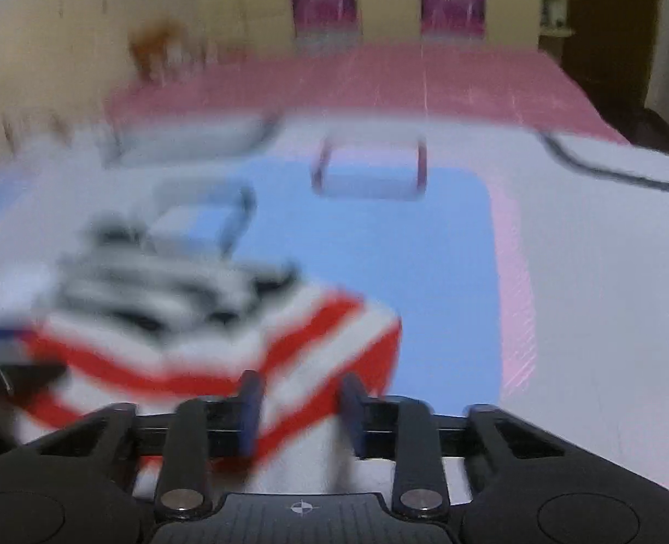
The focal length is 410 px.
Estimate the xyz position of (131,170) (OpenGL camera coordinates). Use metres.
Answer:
(-0.236, 0.121, -0.425)

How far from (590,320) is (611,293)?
0.04 m

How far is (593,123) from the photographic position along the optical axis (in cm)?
97.9

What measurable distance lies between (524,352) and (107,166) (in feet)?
1.61

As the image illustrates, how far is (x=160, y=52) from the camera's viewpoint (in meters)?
1.57

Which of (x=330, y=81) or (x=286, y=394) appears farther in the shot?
(x=330, y=81)

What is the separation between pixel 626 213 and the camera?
0.992ft

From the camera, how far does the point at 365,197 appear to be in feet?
1.11

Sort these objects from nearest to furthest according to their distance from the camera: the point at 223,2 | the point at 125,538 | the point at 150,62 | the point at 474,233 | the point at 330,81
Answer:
the point at 125,538
the point at 474,233
the point at 330,81
the point at 150,62
the point at 223,2

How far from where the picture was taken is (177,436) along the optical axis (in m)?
0.07

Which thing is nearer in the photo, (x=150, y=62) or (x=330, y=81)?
(x=330, y=81)

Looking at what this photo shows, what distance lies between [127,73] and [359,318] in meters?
1.82

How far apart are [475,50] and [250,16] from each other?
1359 mm

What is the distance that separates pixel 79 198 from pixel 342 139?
30.6 centimetres

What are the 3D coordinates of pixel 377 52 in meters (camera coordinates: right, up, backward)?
(0.201, 0.954, -1.586)

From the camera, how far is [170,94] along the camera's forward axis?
4.802ft

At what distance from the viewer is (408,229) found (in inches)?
11.93

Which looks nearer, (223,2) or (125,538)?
(125,538)

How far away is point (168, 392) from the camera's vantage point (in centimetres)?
19.4

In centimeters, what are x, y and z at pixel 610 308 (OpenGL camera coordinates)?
(18.6, -2.3, -22.7)

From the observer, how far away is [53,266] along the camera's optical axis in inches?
12.09

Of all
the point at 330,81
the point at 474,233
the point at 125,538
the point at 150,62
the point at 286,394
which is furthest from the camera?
the point at 150,62

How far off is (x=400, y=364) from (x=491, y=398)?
0.174 feet
